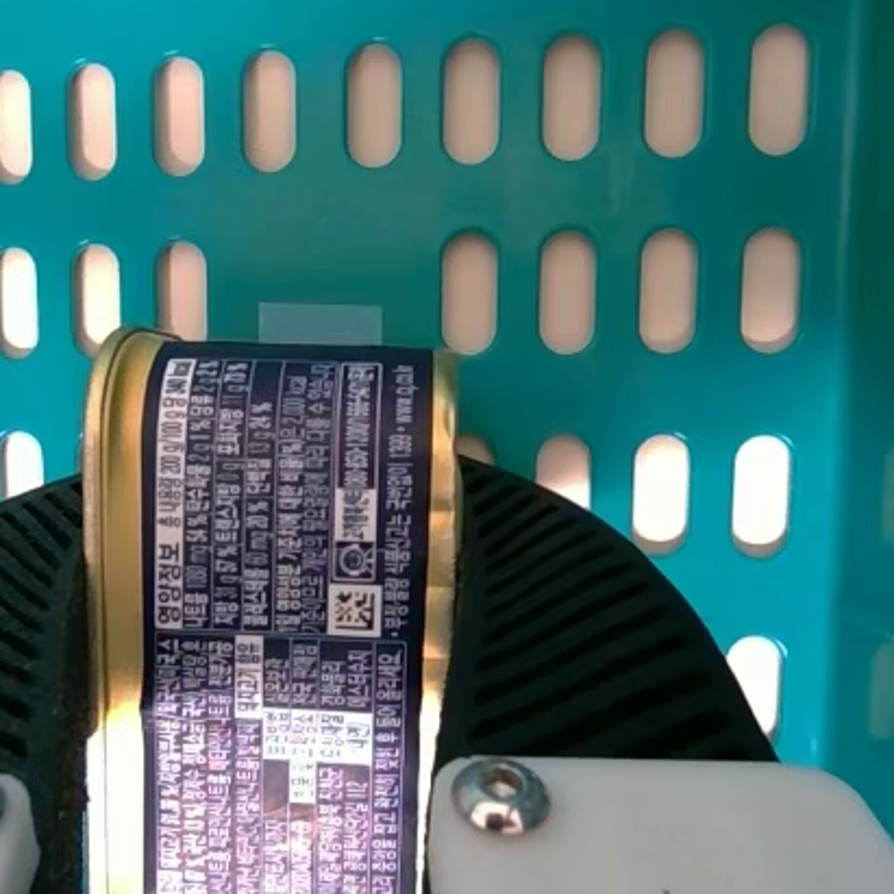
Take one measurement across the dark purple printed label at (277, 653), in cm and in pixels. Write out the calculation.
Actual span ~ 3.6 cm
Endpoints: (148, 651), (420, 657)
Span in the image = sqrt((420 - 148)**2 + (657 - 651)**2) = 272 px
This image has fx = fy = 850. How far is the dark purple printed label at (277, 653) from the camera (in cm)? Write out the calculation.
Distance from the camera = focal length * actual span / span in the image = 850 * 3.6 / 272 = 11.2 cm
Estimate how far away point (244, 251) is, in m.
0.166
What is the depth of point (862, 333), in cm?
15.0
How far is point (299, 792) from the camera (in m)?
0.114
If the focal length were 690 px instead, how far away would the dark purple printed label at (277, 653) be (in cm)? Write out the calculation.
Distance from the camera = focal length * actual span / span in the image = 690 * 3.6 / 272 = 9.1 cm
